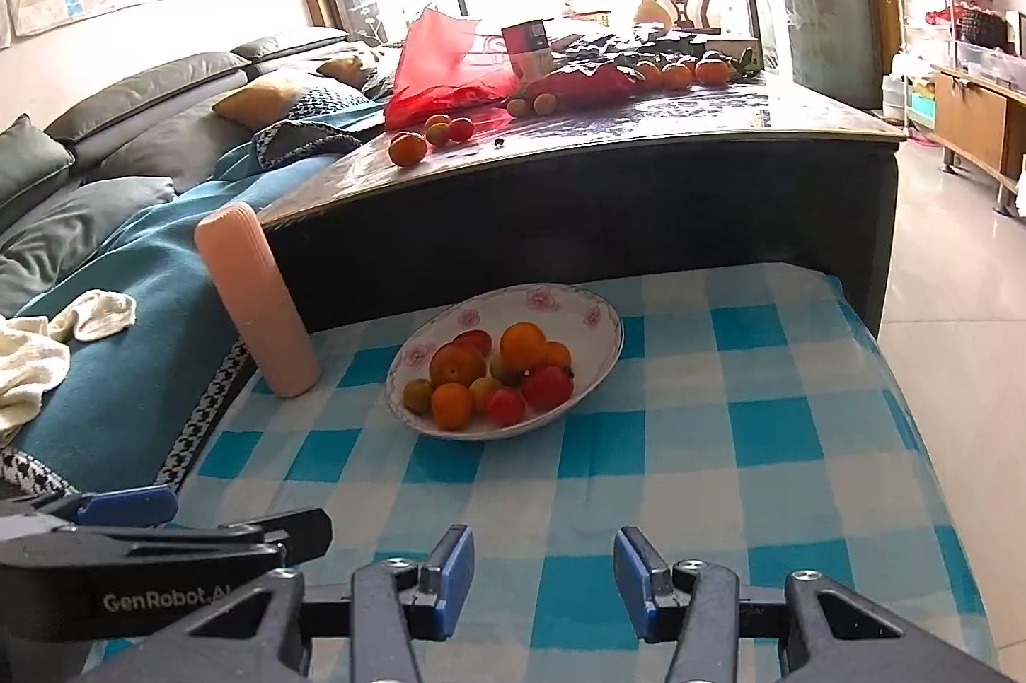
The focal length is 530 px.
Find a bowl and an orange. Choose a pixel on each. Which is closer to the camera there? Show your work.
Bowl: at (572, 316), depth ≈ 43.3 cm
Orange: at (451, 399), depth ≈ 35.9 cm
Compare the depths: 35.9 < 43.3
Answer: orange
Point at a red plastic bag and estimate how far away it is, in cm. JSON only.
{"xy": [451, 67], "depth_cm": 71.7}
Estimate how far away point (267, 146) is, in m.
0.711
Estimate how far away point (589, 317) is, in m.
0.420
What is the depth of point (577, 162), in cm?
39.3
